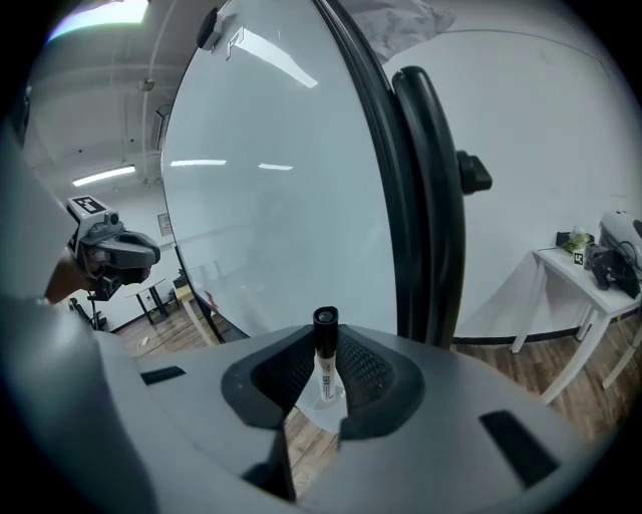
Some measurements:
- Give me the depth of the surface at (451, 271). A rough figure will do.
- 7 cm
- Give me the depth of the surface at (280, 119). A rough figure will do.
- 10 cm
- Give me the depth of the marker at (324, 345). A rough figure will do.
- 10 cm
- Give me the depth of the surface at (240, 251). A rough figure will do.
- 21 cm
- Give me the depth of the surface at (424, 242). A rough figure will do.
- 7 cm
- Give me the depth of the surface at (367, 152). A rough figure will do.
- 8 cm
